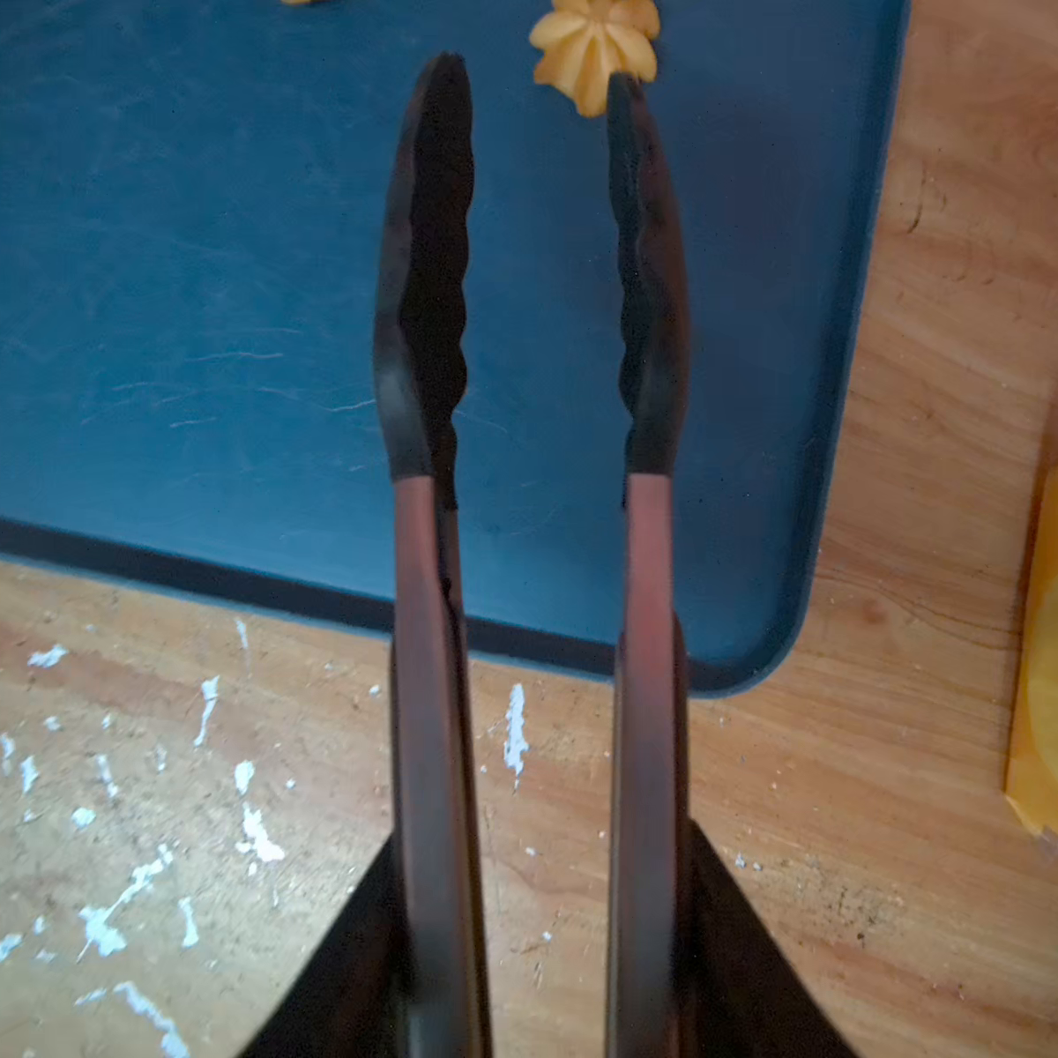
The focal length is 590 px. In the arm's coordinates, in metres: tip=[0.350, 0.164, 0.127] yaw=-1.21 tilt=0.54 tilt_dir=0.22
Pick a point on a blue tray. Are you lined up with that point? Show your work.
Blue tray: pixel (115, 174)
Spot straight below the gripper: (523, 695)
Offset right in the image ≈ -0.136 m
Offset up in the image ≈ 0.161 m
Image right, in the arm's axes = (cos(yaw), sin(yaw)) = (cos(-1.21), sin(-1.21)) = (0.353, -0.936)
Image up, in the arm's axes = (-sin(yaw), cos(yaw)) = (0.936, 0.353)
Move = offset right × image right + offset up × image up = -0.136 × (0.353, -0.936) + 0.161 × (0.936, 0.353) = (0.103, 0.184) m
Target = tip + move = (0.350, 0.164) + (0.103, 0.184) = (0.453, 0.348) m
Distance to move = √(0.103² + 0.184²) = 0.211 m
Lined up (within 0.02 m)? 0.211 ≥ 0.02, so no
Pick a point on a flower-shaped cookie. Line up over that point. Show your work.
Flower-shaped cookie: pixel (592, 38)
Spot straight below the gripper: (523, 695)
Offset right in the image ≈ 0.020 m
Offset up in the image ≈ 0.205 m
Image right, in the arm's axes = (cos(yaw), sin(yaw)) = (cos(-1.21), sin(-1.21)) = (0.353, -0.936)
Image up, in the arm's axes = (-sin(yaw), cos(yaw)) = (0.936, 0.353)
Move = offset right × image right + offset up × image up = 0.020 × (0.353, -0.936) + 0.205 × (0.936, 0.353) = (0.199, 0.054) m
Target = tip + move = (0.350, 0.164) + (0.199, 0.054) = (0.549, 0.218) m
Distance to move = √(0.199² + 0.054²) = 0.206 m
Lined up before the move (within 0.02 m)? 0.206 ≥ 0.02, so no
